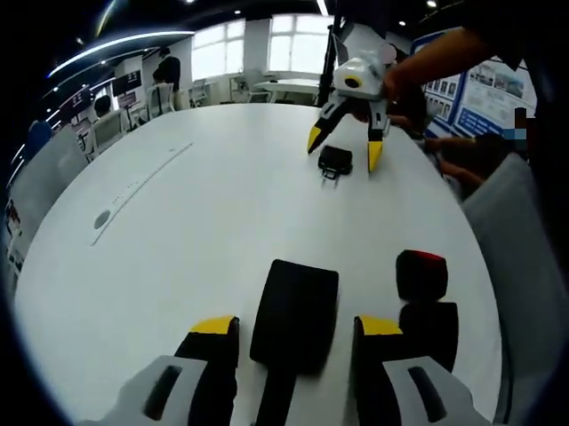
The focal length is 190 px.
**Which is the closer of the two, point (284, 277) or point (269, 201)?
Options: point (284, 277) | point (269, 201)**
point (284, 277)

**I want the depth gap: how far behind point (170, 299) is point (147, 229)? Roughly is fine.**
2 inches

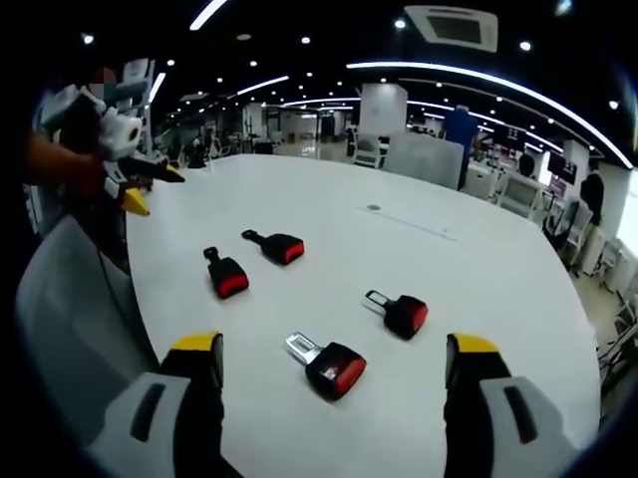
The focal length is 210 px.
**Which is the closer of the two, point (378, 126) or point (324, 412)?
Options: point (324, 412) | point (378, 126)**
point (324, 412)

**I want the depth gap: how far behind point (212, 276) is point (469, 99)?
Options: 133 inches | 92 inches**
133 inches

